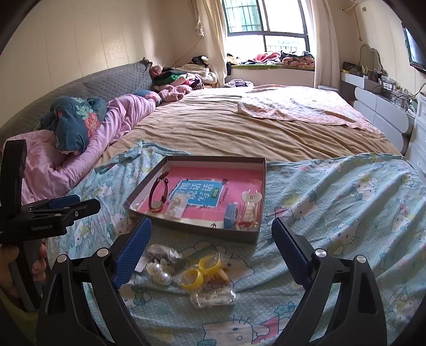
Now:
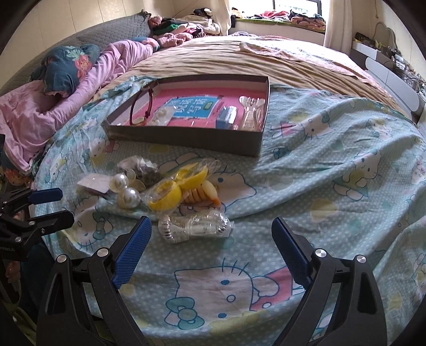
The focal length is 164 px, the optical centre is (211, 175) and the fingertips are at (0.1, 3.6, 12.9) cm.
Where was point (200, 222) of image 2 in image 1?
[218, 297]
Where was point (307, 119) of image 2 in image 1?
[296, 203]
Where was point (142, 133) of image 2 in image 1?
[163, 222]
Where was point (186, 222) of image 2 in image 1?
[209, 297]
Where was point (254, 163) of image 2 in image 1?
[253, 249]
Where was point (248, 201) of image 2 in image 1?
[248, 279]
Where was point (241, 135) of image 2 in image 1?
[244, 233]
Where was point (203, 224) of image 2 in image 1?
[220, 297]
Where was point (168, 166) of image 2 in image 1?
[189, 252]
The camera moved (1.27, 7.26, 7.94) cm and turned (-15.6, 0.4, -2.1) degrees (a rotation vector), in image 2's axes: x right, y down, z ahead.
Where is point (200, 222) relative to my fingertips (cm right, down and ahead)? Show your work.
Match in image 1: (218, 297)
Lens distortion: too large to triangulate
Depth ≈ 13.6 cm
Right of the camera ≈ -1.0 cm
Down from the camera ≈ 4.1 cm
Offset = (right, down, depth) − fingertips = (-1.0, 4.1, 13.6) − (0.1, 3.6, 12.9) = (-1.1, 0.5, 0.7) cm
Between the fingers? maybe
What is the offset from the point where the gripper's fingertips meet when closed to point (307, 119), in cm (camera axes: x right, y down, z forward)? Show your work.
Match in image 1: (296, 203)
Lens distortion: too large to triangulate
Depth ≈ 22.1 cm
Right of the camera ≈ 15.4 cm
Down from the camera ≈ -8.9 cm
Offset = (right, down, depth) − fingertips = (15.4, -8.9, 22.1) − (0.1, 3.6, 12.9) = (15.3, -12.5, 9.2) cm
Between the fingers? no
